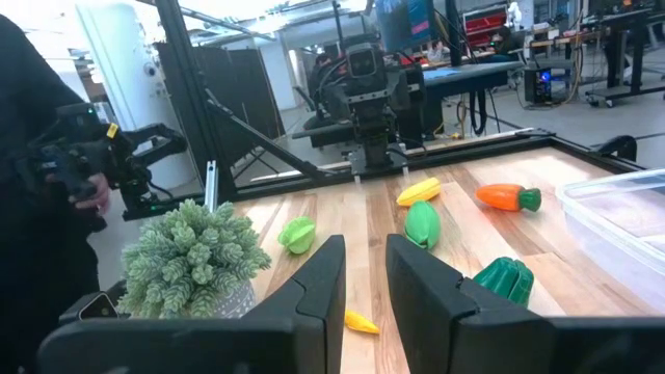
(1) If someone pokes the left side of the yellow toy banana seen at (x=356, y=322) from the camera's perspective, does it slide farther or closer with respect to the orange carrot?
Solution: closer
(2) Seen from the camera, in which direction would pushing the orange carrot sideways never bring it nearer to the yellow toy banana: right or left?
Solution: right
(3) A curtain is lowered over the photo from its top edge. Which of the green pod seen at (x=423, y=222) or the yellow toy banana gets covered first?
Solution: the green pod
